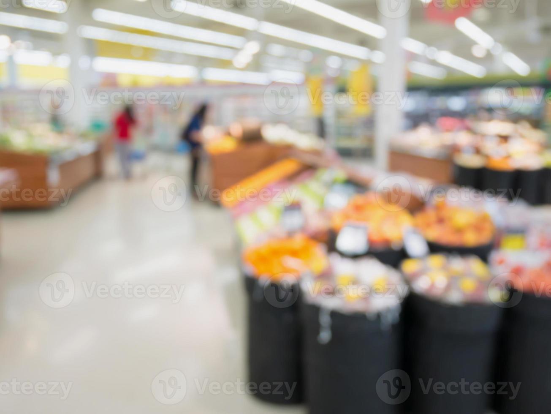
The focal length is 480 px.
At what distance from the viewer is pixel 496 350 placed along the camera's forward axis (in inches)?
103

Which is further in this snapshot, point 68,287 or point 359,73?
point 359,73

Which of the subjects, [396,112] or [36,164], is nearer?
[36,164]

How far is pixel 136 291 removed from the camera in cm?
445

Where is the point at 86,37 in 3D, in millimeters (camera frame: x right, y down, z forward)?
(-5783, -5170, 14766)

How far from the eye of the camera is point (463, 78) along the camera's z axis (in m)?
21.5

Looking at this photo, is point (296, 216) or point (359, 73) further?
point (359, 73)

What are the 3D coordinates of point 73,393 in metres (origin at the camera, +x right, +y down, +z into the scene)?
(-1.19, 1.10, 2.85)

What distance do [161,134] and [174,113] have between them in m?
1.26

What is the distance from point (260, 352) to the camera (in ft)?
9.04

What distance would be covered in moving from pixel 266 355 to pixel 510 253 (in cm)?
161

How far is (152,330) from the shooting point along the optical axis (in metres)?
3.66

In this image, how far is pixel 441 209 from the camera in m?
3.60

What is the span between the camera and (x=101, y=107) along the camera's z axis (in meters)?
17.0

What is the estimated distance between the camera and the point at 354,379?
230cm

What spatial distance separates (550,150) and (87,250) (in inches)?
346

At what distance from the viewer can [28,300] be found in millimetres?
4164

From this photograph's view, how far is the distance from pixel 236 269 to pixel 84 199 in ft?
15.9

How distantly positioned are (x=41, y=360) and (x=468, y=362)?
2.66m

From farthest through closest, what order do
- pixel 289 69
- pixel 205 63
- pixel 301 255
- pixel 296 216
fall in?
pixel 289 69 → pixel 205 63 → pixel 296 216 → pixel 301 255

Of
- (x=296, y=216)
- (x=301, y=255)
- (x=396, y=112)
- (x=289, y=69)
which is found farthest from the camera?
(x=289, y=69)

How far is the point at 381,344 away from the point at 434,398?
0.47m

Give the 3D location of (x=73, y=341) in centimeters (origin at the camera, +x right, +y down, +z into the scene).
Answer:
(-146, 97, 349)
